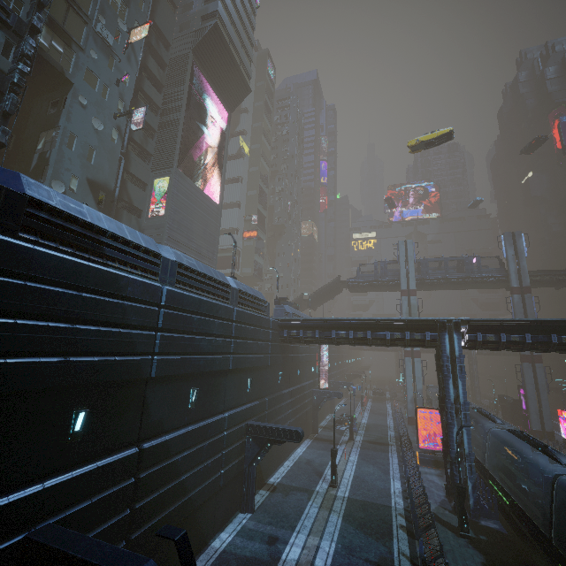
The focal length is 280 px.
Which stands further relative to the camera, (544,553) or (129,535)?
(544,553)

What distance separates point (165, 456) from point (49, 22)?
28.8 metres

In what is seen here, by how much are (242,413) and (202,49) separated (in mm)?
38934

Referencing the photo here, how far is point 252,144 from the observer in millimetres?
66500

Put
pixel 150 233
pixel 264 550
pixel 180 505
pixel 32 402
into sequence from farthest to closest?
pixel 150 233, pixel 264 550, pixel 180 505, pixel 32 402

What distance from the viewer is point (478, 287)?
44438 millimetres

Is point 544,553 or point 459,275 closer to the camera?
point 544,553

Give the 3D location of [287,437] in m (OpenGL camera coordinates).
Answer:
(0.29, -9.22, -16.91)

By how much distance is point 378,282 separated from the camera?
4616cm

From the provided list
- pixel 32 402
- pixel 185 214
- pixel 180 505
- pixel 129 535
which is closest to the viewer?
pixel 32 402

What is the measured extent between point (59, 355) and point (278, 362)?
17403 mm

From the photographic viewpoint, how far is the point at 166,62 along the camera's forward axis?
108 ft

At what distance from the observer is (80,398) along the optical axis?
27.7ft

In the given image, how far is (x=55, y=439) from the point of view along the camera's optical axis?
7.78m

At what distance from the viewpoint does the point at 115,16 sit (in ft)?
81.0

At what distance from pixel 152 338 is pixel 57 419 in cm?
369

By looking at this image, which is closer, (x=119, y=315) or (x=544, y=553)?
(x=119, y=315)

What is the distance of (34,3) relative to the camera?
17.3 metres

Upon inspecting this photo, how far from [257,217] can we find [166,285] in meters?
50.4

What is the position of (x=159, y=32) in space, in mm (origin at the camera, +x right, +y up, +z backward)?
(-14073, 28599, -32281)

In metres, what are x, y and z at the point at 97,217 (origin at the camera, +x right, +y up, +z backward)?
(-6.46, 2.30, -9.87)

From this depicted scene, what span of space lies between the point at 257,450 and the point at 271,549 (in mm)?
4542

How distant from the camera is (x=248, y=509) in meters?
16.9
